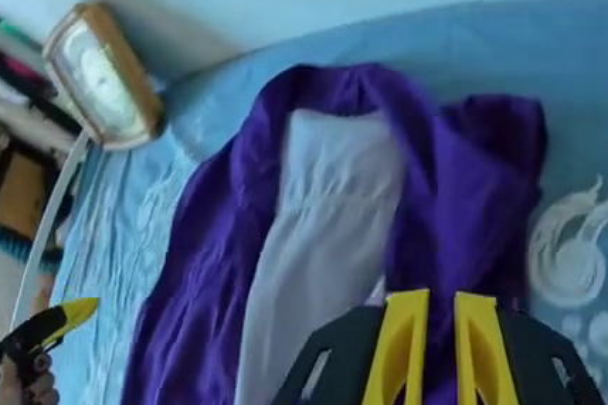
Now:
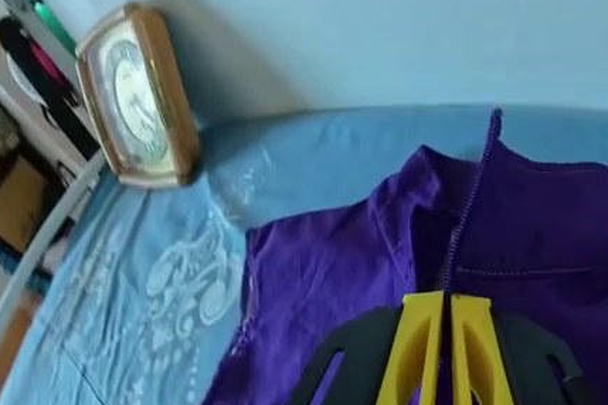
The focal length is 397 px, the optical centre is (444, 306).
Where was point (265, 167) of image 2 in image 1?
[211, 109]
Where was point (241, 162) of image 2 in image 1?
[194, 109]
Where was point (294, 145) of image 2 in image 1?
[230, 86]
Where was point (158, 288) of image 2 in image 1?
[144, 223]
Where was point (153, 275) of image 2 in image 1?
[140, 214]
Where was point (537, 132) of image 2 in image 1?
[396, 33]
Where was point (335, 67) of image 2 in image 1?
[249, 16]
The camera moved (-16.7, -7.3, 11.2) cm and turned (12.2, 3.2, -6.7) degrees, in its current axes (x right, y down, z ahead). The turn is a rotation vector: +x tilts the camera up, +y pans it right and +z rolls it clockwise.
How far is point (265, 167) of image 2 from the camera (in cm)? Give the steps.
Same point in image 1: (211, 109)
Lens distortion: too large to triangulate
Depth ~ 60.2 cm
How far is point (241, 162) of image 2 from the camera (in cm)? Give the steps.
Same point in image 1: (194, 109)
Lens distortion: too large to triangulate
Depth ~ 63.6 cm
